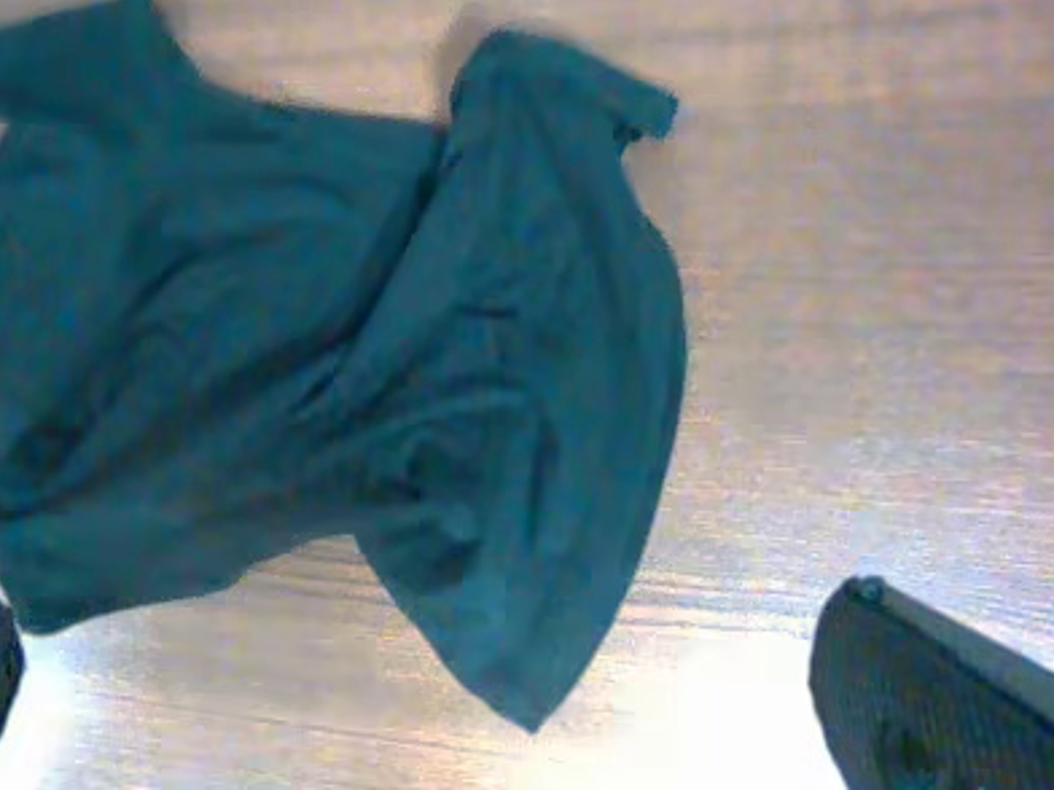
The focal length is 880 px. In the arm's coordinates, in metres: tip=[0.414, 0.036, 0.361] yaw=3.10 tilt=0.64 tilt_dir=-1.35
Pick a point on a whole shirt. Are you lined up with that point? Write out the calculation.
Whole shirt: at (310, 334)
Spot straight below the gripper: (551, 500)
Offset right in the image ≈ -0.132 m
Offset up in the image ≈ 0.090 m
Image right, in the arm's axes = (cos(yaw), sin(yaw)) = (cos(3.10), sin(3.10)) = (-0.999, 0.042)
Image up, in the arm's axes = (-sin(yaw), cos(yaw)) = (-0.042, -0.999)
Move = offset right × image right + offset up × image up = -0.132 × (-0.999, 0.042) + 0.090 × (-0.042, -0.999) = (0.128, -0.095) m
New position = tip + move = (0.414, 0.036) + (0.128, -0.095) = (0.542, -0.059) m
Length of the move = √(0.128² + (-0.095)²) = 0.159 m
Lined up (within 0.02 m)? 0.159 ≥ 0.02, so no
